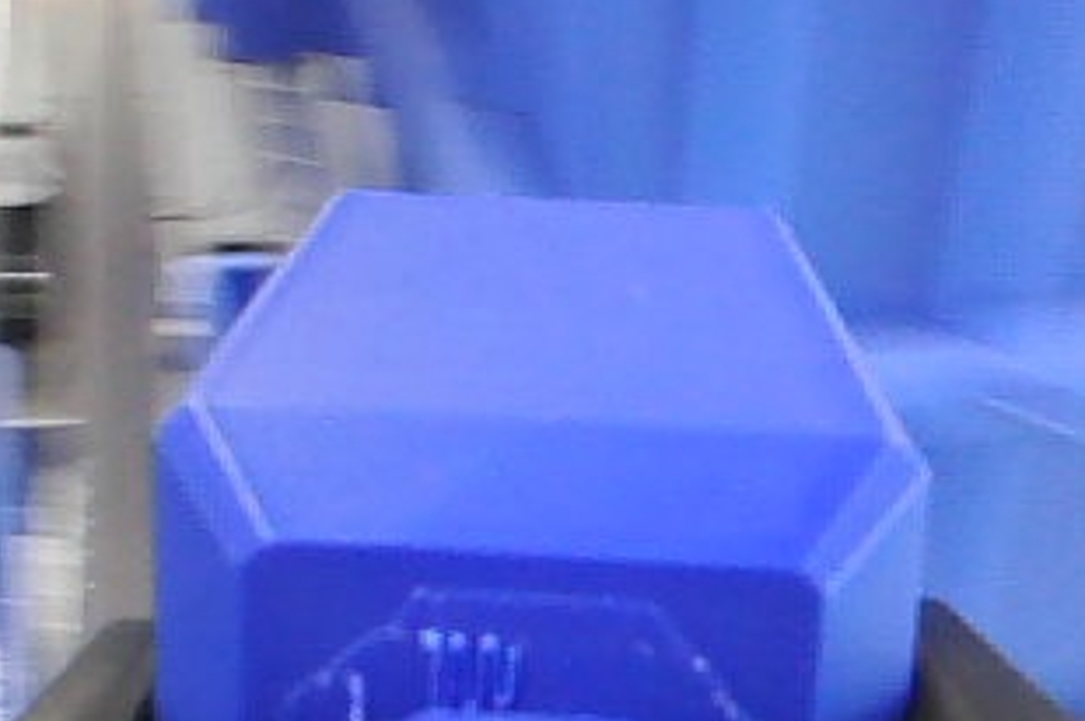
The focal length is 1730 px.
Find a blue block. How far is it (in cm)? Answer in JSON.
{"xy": [533, 540], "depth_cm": 9.2}
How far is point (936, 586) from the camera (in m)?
0.491
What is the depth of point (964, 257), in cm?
39.1
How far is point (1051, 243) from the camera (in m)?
0.405
